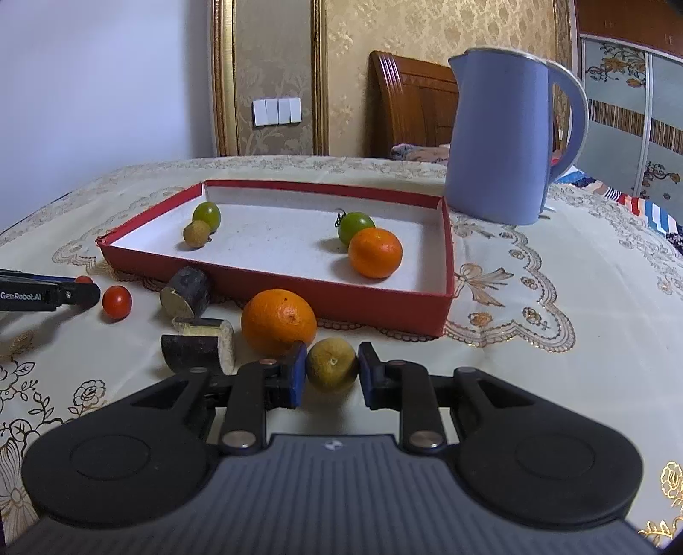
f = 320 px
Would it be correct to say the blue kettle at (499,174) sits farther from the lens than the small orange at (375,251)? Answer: Yes
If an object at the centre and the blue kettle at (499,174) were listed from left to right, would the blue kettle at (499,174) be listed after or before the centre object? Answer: After
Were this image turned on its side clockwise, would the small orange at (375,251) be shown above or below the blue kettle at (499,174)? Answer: Above
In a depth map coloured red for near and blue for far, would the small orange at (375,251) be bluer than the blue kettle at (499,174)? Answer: No
